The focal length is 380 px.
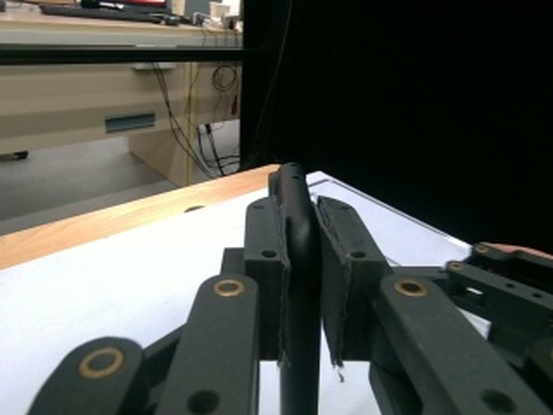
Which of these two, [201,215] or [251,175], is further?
[251,175]

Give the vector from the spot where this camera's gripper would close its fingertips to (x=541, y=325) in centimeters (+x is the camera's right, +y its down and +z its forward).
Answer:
(10.0, 4.1, 4.0)

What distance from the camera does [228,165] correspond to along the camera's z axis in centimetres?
201.5

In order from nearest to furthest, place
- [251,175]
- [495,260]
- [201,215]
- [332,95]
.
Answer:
[495,260] < [201,215] < [251,175] < [332,95]

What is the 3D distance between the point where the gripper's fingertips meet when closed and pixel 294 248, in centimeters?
1.8

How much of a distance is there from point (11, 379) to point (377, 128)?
1278 mm

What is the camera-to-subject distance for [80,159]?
1987 millimetres

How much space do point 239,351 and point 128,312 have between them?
327mm

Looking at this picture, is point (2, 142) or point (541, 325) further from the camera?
point (2, 142)

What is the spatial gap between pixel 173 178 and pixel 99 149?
0.595 m

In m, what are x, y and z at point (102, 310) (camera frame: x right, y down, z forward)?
(-0.162, 0.096, 0.341)

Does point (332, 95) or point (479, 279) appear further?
point (332, 95)

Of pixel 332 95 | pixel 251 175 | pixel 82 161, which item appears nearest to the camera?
pixel 251 175

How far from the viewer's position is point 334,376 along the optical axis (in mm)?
319

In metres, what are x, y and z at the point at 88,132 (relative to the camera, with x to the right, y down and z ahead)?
(-0.719, -0.289, 1.397)

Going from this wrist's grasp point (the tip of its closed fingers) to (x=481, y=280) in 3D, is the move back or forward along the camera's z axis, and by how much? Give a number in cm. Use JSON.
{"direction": "forward", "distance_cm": 5.3}

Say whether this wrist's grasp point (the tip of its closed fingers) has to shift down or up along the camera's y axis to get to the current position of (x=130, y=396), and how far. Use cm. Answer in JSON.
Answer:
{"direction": "down", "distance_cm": 2.0}

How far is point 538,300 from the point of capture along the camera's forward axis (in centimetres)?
15.5

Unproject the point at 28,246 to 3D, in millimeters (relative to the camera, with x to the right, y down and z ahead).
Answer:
(-294, 46, 428)

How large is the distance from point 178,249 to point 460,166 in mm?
1009

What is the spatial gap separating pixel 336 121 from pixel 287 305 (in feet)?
4.749

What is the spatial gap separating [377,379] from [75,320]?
0.327 meters

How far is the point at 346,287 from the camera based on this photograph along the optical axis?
0.080 m

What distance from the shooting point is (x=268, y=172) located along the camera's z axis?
0.706 metres

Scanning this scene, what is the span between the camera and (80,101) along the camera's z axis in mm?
1320

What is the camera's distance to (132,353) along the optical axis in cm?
5.6

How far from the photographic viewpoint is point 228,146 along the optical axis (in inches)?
79.25
